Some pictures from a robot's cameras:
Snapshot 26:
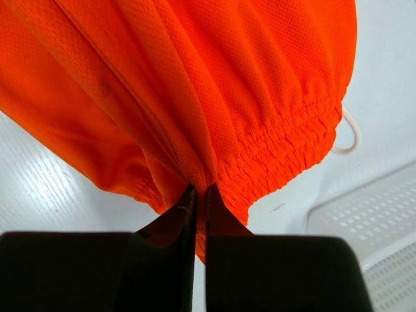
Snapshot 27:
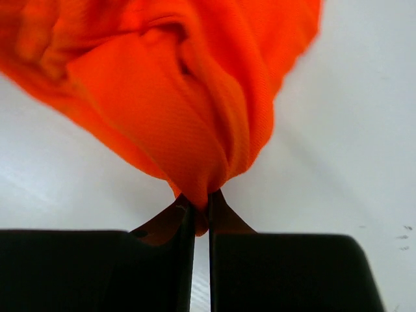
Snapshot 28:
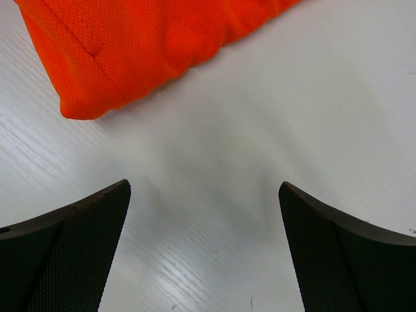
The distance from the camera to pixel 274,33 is 18.9 cm.
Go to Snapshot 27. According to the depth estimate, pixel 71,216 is 17.8 cm from the camera.
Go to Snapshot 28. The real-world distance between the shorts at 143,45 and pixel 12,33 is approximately 9.0 cm.
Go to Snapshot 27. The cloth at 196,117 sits 13.1 cm from the camera.
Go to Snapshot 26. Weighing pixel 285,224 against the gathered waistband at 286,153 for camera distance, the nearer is the gathered waistband at 286,153.
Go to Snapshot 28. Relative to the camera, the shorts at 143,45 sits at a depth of 13.9 cm.
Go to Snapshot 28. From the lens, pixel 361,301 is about 7.0 cm away.
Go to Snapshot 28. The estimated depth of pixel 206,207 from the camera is 20.6 cm.
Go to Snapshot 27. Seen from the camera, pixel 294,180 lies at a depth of 21.7 cm.
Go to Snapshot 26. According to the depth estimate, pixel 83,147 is 17.1 cm from the camera.
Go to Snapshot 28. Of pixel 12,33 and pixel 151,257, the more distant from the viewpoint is pixel 151,257.
